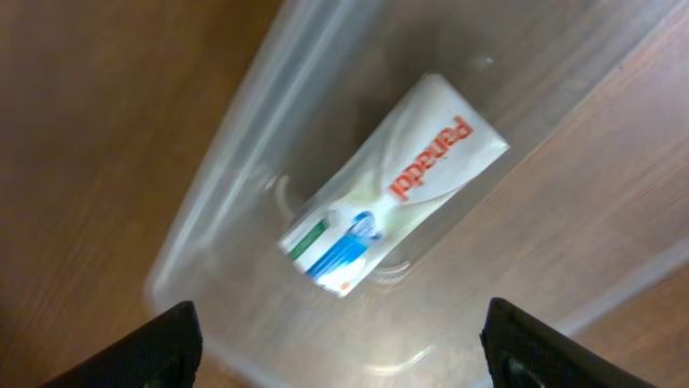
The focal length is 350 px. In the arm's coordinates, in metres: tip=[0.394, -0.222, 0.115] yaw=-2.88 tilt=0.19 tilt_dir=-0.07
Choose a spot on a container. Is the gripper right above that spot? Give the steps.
Container: pixel (524, 53)
Where the gripper would land: (374, 202)
Gap right in the image ≈ 0.066 m
Gap up in the image ≈ 0.067 m
Image right, in the arm's axes = (cos(yaw), sin(yaw)) = (cos(-2.88), sin(-2.88)) = (-0.966, -0.259)
Image up, in the arm's axes = (-sin(yaw), cos(yaw)) = (0.259, -0.966)
Move = gap right × image right + gap up × image up = 0.066 × (-0.966, -0.259) + 0.067 × (0.259, -0.966) = (-0.046, -0.082) m
New position = tip + move = (0.394, -0.222) + (-0.046, -0.082) = (0.348, -0.304) m
Length of the move = √((-0.046)² + (-0.082)²) = 0.094 m
Lined up (within 0.02 m)? 0.094 ≥ 0.02, so no
